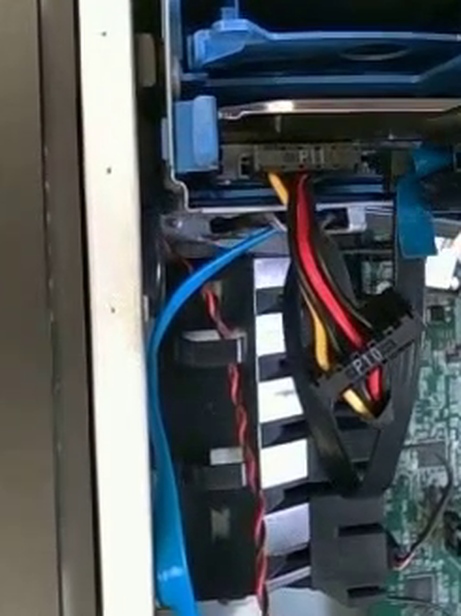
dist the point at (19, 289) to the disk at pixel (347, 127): 84 millimetres
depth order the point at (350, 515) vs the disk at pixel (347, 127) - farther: The point at (350, 515)
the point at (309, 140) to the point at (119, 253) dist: 55 millimetres
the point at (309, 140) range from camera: 173 millimetres
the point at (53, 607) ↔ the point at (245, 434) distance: 72 millimetres
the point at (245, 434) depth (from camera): 212 millimetres
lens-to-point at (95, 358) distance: 154 millimetres
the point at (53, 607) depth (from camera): 157 millimetres
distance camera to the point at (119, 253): 152 millimetres
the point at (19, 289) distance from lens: 149 millimetres
